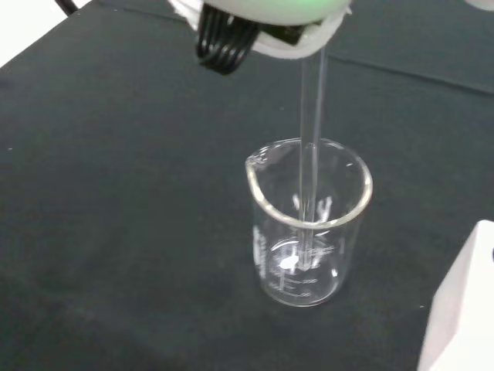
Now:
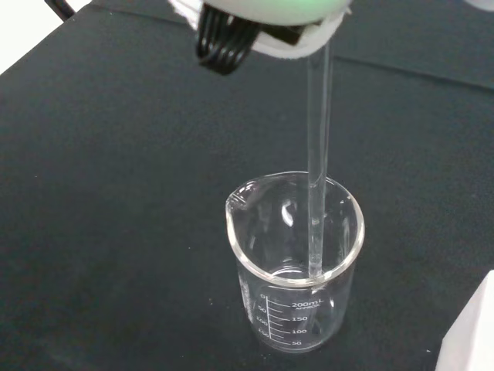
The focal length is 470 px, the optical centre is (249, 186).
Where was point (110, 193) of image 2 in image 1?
[121, 170]
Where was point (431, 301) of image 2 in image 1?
[423, 265]
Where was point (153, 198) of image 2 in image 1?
[163, 174]
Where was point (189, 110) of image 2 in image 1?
[194, 99]
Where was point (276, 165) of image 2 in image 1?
hidden
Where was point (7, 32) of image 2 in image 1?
[12, 24]
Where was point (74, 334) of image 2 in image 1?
[91, 292]
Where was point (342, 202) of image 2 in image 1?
[350, 164]
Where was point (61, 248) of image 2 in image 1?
[75, 217]
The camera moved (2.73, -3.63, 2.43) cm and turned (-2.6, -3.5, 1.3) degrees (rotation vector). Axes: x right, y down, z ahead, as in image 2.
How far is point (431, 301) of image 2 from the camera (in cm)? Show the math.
In image 1: (423, 265)
Lens distortion: small
Without the rotation = (423, 265) rotated by (2.6, 3.5, -1.3) degrees = (457, 241)
Shift in y = 241 - 301 = -60 px
Pixels from centre = 241 - 186 = 55 px
Depth = (focal length * move down - pixels from centre * move ahead) / shift = (470 * (-3.63) - 55 * 2.43) / (-60) = (-1706.1 - 133.65) / (-60) = -1839.75 / (-60) = 30.7 cm
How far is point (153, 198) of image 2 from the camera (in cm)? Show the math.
In image 1: (163, 174)
Lens distortion: small
Without the rotation = (163, 174) rotated by (2.6, 3.5, -1.3) degrees = (192, 154)
Shift in y = 154 - 198 = -44 px
Pixels from centre = 154 - 186 = -32 px
Depth = (focal length * move down - pixels from centre * move ahead) / shift = (470 * (-3.63) - (-32) * 2.43) / (-44) = (-1706.1 - (-77.76)) / (-44) = -1628.34 / (-44) = 37.0 cm
